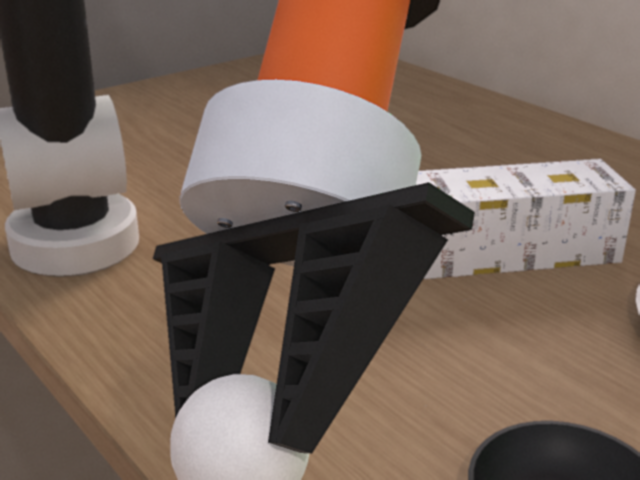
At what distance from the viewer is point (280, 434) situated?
8.97 inches

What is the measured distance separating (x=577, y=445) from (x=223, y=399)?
364 millimetres

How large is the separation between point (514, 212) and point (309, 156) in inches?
20.11

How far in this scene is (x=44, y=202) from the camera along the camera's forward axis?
732 millimetres

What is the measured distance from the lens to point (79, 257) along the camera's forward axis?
2.419 feet

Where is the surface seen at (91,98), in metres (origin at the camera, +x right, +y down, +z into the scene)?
(-0.188, -0.117, 0.713)

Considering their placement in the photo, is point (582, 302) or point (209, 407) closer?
point (209, 407)

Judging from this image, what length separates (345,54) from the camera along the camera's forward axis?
0.270 metres

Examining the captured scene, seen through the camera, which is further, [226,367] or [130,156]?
[130,156]

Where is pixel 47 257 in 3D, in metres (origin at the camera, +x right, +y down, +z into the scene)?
(-0.231, 0.015, 0.734)

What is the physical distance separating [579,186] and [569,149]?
10.80 inches

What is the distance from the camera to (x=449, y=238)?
28.60 inches

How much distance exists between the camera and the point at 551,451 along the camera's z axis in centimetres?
53.8

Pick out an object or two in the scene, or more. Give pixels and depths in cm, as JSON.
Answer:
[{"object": "ball", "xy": [231, 434], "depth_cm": 23.0}]

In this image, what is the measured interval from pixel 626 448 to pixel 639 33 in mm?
651

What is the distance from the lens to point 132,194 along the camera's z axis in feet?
2.930

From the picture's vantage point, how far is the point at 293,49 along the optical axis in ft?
0.892

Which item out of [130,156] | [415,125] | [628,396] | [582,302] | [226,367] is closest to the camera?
[226,367]
